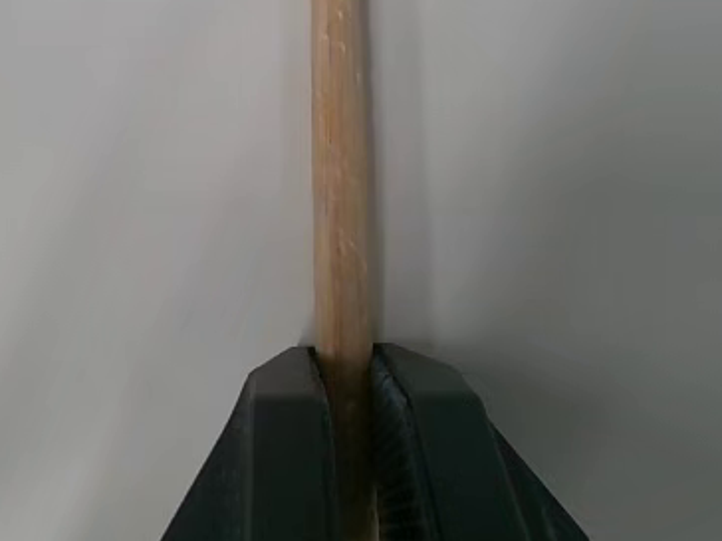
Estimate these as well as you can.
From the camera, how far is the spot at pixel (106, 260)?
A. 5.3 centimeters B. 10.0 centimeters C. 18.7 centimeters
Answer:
B. 10.0 centimeters
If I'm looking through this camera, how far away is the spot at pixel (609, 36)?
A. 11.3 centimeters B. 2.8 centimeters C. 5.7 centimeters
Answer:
A. 11.3 centimeters
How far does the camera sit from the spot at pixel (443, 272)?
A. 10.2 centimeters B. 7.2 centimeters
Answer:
A. 10.2 centimeters
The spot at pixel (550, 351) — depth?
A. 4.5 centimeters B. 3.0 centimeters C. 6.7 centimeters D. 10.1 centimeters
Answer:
D. 10.1 centimeters
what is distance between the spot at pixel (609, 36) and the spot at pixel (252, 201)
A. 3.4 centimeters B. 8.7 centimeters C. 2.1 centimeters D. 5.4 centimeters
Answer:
D. 5.4 centimeters
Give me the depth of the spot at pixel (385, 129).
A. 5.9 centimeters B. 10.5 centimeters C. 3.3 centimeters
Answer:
B. 10.5 centimeters
